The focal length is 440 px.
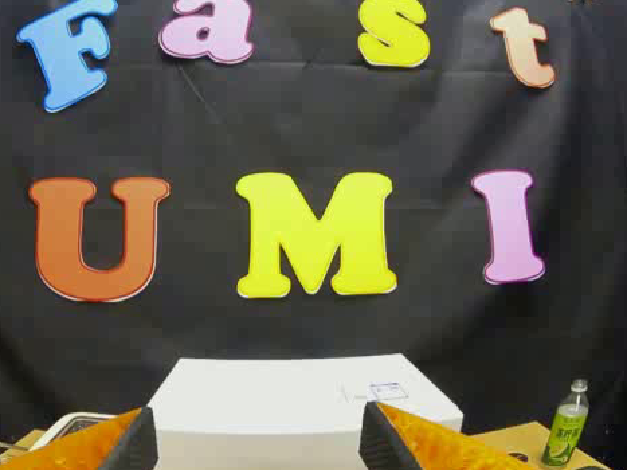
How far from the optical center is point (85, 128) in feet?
2.623

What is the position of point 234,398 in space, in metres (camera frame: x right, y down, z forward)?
(-0.103, 0.254, 0.540)

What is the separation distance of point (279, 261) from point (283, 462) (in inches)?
19.31

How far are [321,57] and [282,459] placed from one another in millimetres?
892

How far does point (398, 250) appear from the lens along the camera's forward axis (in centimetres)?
88.3

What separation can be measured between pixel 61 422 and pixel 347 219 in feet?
2.267

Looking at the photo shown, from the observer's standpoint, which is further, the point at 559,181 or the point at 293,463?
the point at 559,181

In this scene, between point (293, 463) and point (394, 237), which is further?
point (394, 237)

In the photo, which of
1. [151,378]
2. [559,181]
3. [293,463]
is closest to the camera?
[293,463]

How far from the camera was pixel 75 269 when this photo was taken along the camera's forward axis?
30.47 inches

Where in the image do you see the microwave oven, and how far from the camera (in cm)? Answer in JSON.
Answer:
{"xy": [283, 449], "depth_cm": 44.0}

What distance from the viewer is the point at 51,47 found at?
77.8 cm

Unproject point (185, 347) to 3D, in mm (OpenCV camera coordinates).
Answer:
(-254, 261, 816)

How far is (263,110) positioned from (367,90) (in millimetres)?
241

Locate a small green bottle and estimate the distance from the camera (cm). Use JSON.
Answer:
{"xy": [565, 423], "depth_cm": 56.0}

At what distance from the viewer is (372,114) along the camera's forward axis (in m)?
0.913

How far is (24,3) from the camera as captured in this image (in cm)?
75.7

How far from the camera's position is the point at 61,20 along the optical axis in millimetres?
783

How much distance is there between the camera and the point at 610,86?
921 mm
